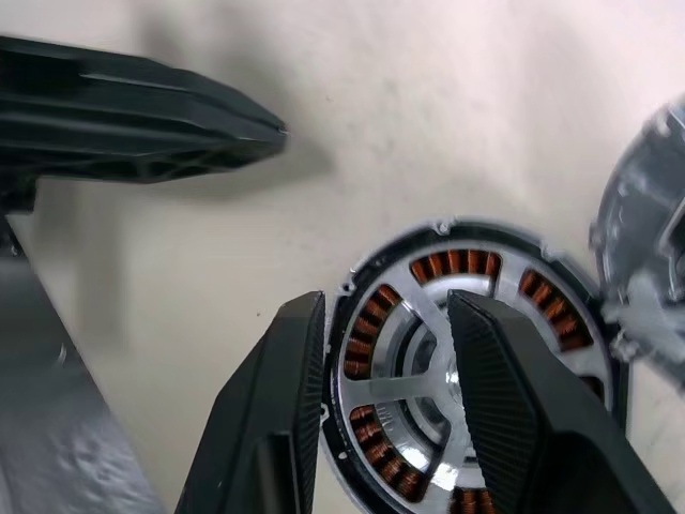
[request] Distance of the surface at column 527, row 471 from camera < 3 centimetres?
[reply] Nope
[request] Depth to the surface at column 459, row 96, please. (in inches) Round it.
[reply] The depth is 6 inches.
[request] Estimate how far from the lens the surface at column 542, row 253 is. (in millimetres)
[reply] Maybe 123 millimetres.
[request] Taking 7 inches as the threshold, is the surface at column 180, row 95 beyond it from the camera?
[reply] Nope
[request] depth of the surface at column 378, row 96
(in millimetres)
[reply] The surface at column 378, row 96 sits about 159 millimetres away.
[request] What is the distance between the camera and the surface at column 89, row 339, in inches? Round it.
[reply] Roughly 5 inches from the viewpoint.
